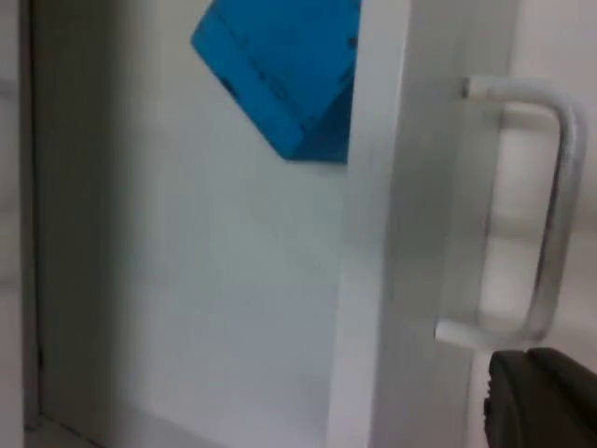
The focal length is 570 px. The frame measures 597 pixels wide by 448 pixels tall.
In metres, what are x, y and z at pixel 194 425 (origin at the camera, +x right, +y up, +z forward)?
(-0.054, -0.096, 0.290)

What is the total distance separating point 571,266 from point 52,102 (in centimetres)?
29.2

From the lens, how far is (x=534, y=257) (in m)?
0.174

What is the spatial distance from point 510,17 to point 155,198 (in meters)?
0.183

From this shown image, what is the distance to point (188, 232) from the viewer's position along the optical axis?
27.6cm

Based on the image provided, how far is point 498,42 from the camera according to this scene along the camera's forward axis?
16.6cm

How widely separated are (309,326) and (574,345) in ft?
0.336

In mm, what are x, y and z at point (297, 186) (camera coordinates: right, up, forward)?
(-2, 20, 235)

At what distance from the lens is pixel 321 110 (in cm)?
16.5

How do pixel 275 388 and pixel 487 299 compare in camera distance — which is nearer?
pixel 487 299

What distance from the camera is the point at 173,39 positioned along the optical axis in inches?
10.32

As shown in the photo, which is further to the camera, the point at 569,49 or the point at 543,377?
the point at 569,49

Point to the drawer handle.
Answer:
(555, 201)

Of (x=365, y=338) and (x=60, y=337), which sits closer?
(x=365, y=338)

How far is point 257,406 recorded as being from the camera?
26.2 cm

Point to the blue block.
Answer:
[280, 66]

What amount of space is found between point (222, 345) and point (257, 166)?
8.8cm

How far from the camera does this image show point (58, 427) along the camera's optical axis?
1.191 feet

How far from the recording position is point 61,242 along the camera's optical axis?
1.138 feet
